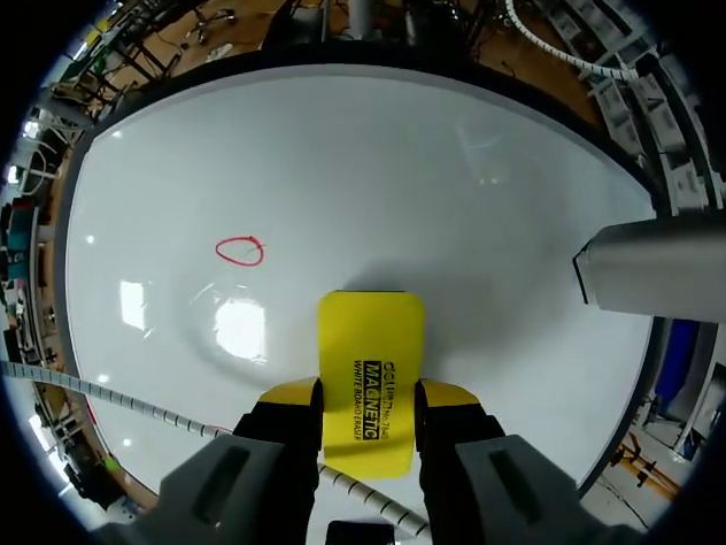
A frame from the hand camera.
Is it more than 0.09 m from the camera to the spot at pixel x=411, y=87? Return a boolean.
true
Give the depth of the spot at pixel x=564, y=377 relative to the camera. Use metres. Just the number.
0.146
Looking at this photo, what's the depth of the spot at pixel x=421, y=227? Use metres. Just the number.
0.144
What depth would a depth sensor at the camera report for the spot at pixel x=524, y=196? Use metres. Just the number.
0.143
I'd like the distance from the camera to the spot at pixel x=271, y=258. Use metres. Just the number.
0.145
